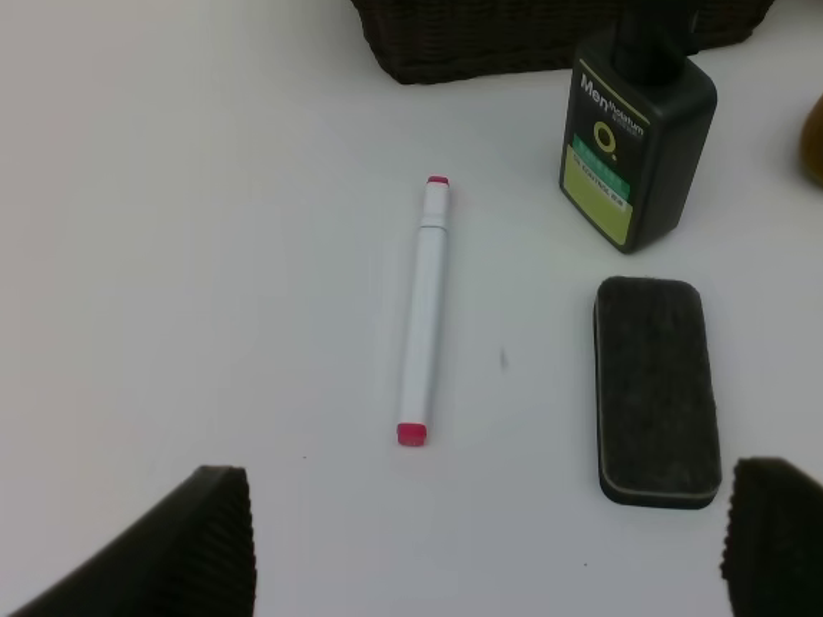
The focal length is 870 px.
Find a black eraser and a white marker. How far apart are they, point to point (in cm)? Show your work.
Black eraser: at (656, 390), depth ≈ 38.3 cm
White marker: at (421, 309), depth ≈ 42.1 cm
Gap across the image ≈ 11.1 cm
Depth gap = 42.1 - 38.3 = 3.8 cm
Distance = √(gap across the image² + depth gap²) = √(11.1² + 3.8²) = 11.7 cm
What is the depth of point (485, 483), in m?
0.374
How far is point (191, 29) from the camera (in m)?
0.553
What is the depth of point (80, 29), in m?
0.550
